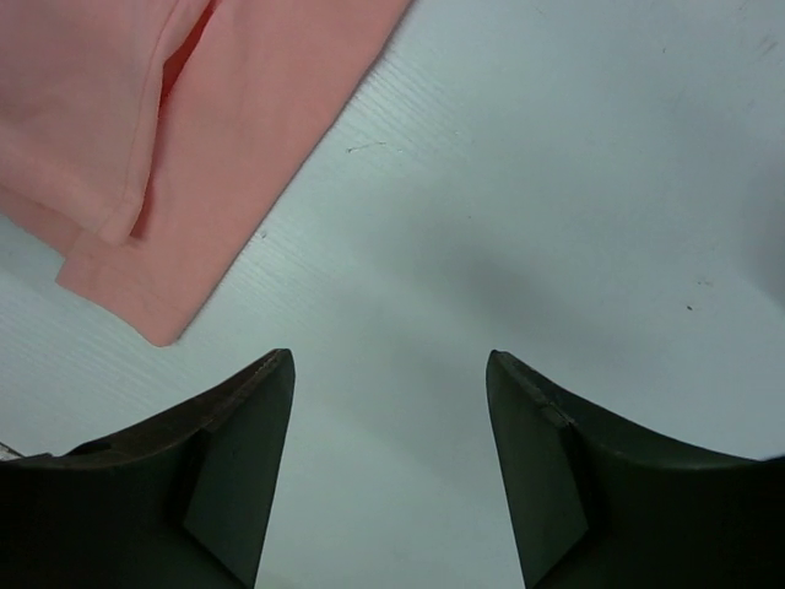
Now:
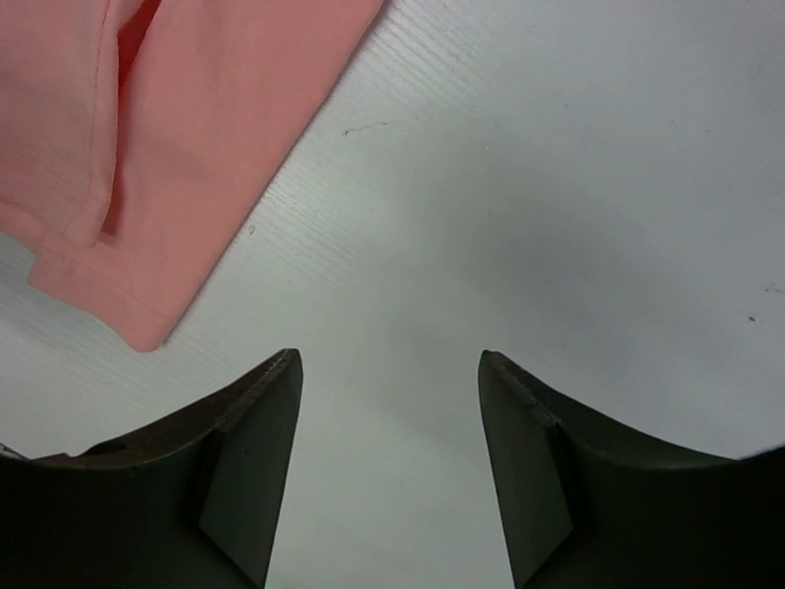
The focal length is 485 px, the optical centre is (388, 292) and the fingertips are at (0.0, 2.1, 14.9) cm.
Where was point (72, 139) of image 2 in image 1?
[114, 151]
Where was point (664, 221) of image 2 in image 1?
[612, 226]
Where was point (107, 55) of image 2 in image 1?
[152, 81]
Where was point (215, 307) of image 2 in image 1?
[227, 305]
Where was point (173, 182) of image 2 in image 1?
[198, 190]
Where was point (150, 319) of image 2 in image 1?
[167, 316]
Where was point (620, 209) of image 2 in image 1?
[576, 216]
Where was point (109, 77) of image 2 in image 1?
[152, 99]
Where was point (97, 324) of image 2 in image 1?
[116, 322]
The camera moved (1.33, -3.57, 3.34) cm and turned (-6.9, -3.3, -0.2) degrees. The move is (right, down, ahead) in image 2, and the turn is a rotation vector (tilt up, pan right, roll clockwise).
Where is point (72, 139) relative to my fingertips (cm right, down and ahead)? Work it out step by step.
In image 1: (114, 151)
Lens distortion: small
Corrected for the turn = (114, 151) rotated by (6.9, 3.3, 0.2) degrees = (140, 90)
Parallax in x = 140 - 72 = 68 px
Pixels from centre = 140 - 388 = -248 px
Depth = (focal length * move right - pixels from centre * move ahead) / parallax = (485 * 1.33 - (-248) * 3.34) / 68 = (645.05 - (-828.32)) / 68 = 1473.37 / 68 = 21.7 cm
Right of the camera: about -14.3 cm
Down from the camera: about -6.9 cm
From the fingertips = (right, down, depth) - fingertips = (-14.3, -6.9, 21.7) - (0.0, 2.1, 14.9) = (-14.3, -9.0, 6.8) cm
Between the fingers? no
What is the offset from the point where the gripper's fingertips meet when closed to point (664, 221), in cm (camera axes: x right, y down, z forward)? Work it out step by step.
In image 1: (612, 226)
Lens distortion: small
Corrected for the turn = (612, 226) rotated by (6.9, 3.3, 0.2) degrees = (653, 163)
Parallax in y = 163 - 221 = -58 px
Pixels from centre = 163 - 292 = -129 px
Depth = (focal length * move down - pixels from centre * move ahead) / parallax = (485 * (-3.57) - (-129) * 3.34) / (-58) = (-1731.45 - (-430.86)) / (-58) = -1300.59 / (-58) = 22.4 cm
Right of the camera: about 12.9 cm
Down from the camera: about -3.3 cm
From the fingertips = (right, down, depth) - fingertips = (12.9, -3.3, 22.4) - (0.0, 2.1, 14.9) = (12.9, -5.4, 7.5) cm
Between the fingers? no
